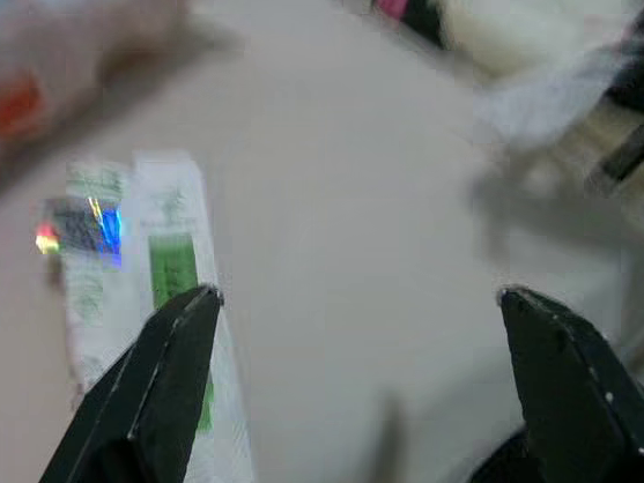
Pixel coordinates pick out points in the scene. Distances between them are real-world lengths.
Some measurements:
The spot at (619, 446) and the spot at (88, 314) are 160 millimetres apart.
Ranking the spot at (612, 386) and the spot at (39, 94) by depth, the farther comes out as the spot at (39, 94).
The estimated depth of the spot at (194, 177) from the camera is 227 millimetres.
